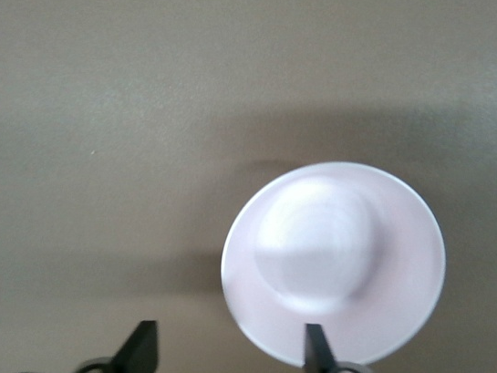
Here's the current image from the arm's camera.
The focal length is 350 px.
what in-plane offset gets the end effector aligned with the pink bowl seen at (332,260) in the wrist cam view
Translate 61 millimetres to the right and 30 millimetres up.
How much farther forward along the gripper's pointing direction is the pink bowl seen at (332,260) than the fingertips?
Roughly 62 millimetres.
